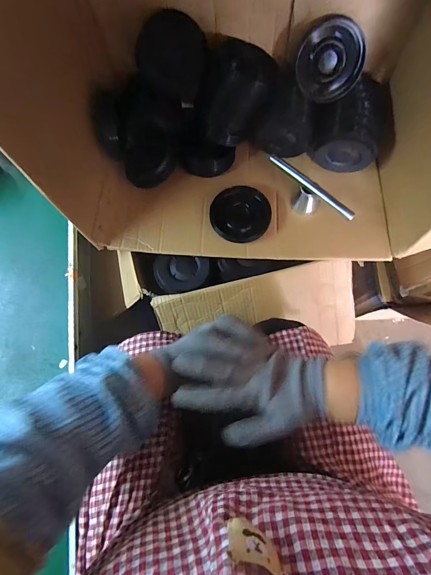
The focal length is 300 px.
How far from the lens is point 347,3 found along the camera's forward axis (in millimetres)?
474

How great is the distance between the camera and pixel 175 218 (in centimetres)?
62.8

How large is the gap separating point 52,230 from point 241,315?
40.5cm

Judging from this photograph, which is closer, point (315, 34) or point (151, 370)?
point (151, 370)

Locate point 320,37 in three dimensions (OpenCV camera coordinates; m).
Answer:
(0.185, -0.438, 0.516)

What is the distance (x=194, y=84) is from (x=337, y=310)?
0.543 meters

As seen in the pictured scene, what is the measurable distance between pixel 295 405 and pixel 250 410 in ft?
0.152

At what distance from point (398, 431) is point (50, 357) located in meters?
0.527

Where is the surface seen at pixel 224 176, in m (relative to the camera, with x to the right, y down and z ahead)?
(0.022, -0.247, 0.662)

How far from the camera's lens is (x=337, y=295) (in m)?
0.637

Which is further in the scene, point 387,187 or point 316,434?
point 387,187

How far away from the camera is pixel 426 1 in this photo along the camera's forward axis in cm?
46.4

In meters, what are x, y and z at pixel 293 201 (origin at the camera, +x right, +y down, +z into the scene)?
(0.166, -0.183, 0.632)

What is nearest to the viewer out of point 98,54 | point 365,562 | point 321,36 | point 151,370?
point 365,562

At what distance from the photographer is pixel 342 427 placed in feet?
1.296

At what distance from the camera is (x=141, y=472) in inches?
14.75

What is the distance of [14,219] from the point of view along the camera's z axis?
0.588 metres

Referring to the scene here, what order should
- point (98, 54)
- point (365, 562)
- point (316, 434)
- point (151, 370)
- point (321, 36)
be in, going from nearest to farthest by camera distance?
point (365, 562) → point (151, 370) → point (316, 434) → point (321, 36) → point (98, 54)

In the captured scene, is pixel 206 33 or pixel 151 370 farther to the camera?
pixel 206 33

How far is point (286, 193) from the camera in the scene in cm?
64.2

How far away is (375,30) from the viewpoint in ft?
1.654

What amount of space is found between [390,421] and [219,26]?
0.663 m

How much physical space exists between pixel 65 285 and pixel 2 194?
0.783 ft
